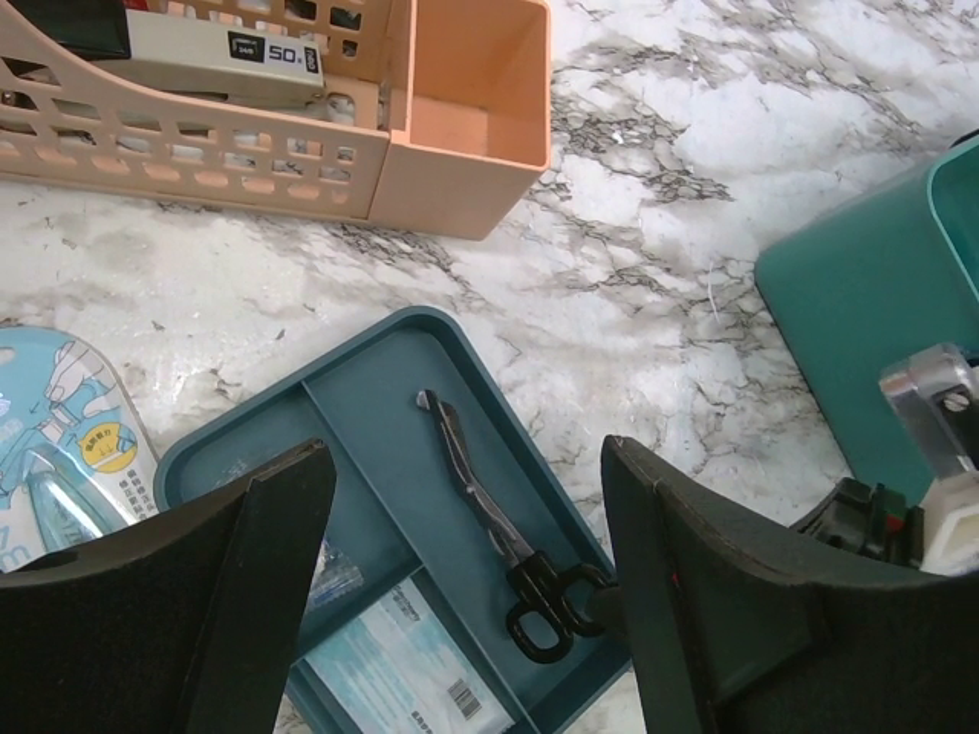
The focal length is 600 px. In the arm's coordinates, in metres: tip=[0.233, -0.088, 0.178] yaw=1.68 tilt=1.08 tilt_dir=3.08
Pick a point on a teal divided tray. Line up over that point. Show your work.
Teal divided tray: at (403, 523)
Going straight down, the gripper lands at: (380, 467)
Error right in the image ≈ 0.013 m
Error up in the image ≈ -0.028 m
Image right, in the arm's axes = (cos(yaw), sin(yaw)) = (cos(1.68), sin(1.68)) = (-0.109, 0.994)
Image up, in the arm's axes = (-sin(yaw), cos(yaw)) = (-0.994, -0.109)
Move = error right · image right + error up · image up = 0.013 · (-0.109, 0.994) + (-0.028) · (-0.994, -0.109) = (0.026, 0.016) m
Goal = tip + move = (0.233, -0.088) + (0.026, 0.016) = (0.259, -0.072) m
Distance to move = √(0.026² + 0.016²) = 0.031 m
Already lined up (within 0.02 m)? 0.031 ≥ 0.02, so no
